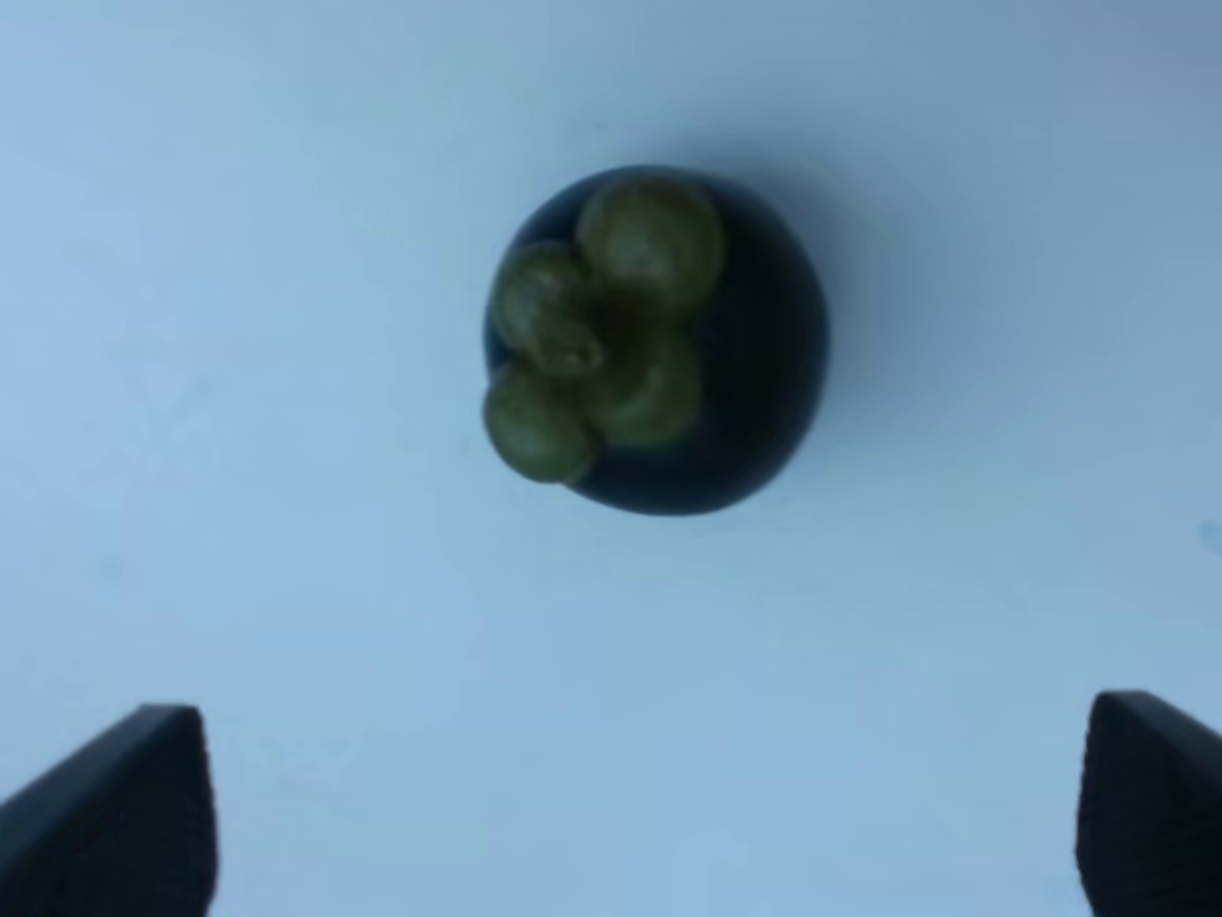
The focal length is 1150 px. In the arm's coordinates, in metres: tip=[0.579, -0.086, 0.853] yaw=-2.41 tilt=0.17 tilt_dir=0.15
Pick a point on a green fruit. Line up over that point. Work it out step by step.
Green fruit: at (541, 434)
Spot straight below the gripper: (700, 514)
Offset right in the image ≈ -0.024 m
Offset up in the image ≈ 0.016 m
Image right, in the arm's axes = (cos(yaw), sin(yaw)) = (cos(-2.41), sin(-2.41)) = (-0.744, -0.668)
Image up, in the arm's axes = (-sin(yaw), cos(yaw)) = (0.668, -0.744)
Move = offset right × image right + offset up × image up = -0.024 × (-0.744, -0.668) + 0.016 × (0.668, -0.744) = (0.029, 0.004) m
New position = tip + move = (0.579, -0.086) + (0.029, 0.004) = (0.608, -0.082) m
Length of the move = √(0.029² + 0.004²) = 0.029 m
Lined up before moving (within 0.02 m)? 0.029 ≥ 0.02, so no
